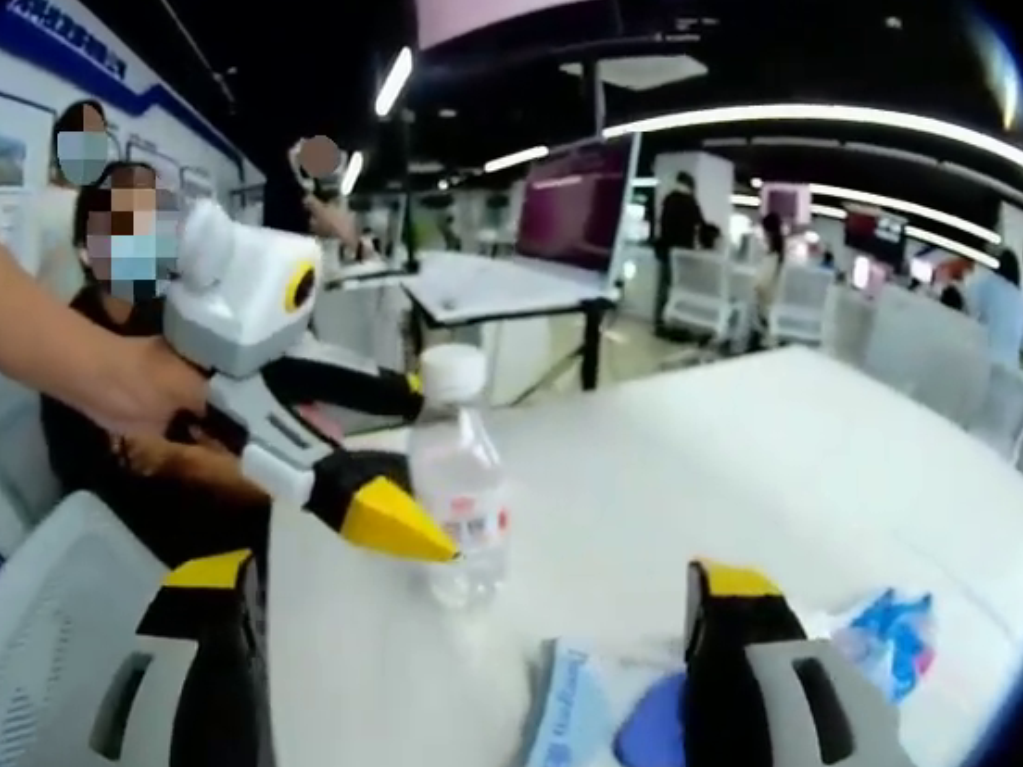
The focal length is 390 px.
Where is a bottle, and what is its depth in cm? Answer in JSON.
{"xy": [458, 484], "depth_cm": 19.7}
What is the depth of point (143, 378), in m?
0.150
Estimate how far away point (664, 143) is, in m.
3.709
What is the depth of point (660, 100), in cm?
306.9
